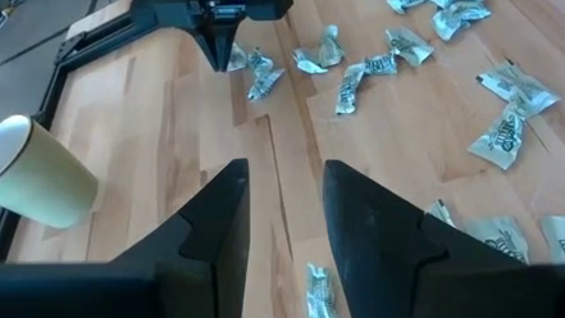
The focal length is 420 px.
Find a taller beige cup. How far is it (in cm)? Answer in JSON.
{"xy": [22, 171], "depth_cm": 41.8}
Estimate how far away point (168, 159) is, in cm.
48.3
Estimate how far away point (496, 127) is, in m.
0.329
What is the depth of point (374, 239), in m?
0.072
